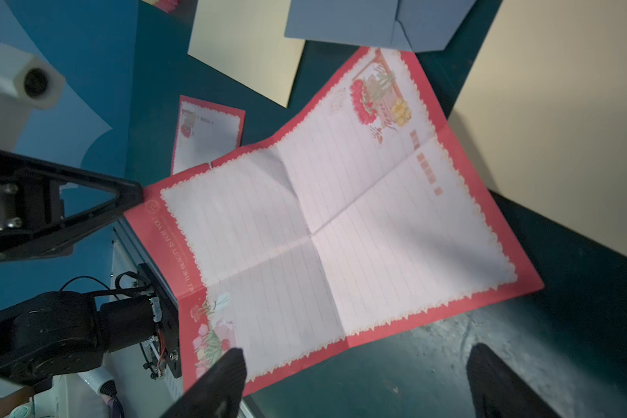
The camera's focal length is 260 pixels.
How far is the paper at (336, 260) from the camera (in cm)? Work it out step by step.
Real size: about 17.0 cm
Edges: (287, 124), (366, 342)
Size in the image = sqrt((366 - 287)^2 + (342 - 124)^2) = 232 px
Distance = focal length * real size / size in the image = 260 * 17.0 / 232 = 19.1 cm
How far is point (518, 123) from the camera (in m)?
0.122
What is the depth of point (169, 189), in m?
0.215
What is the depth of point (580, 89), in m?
0.108
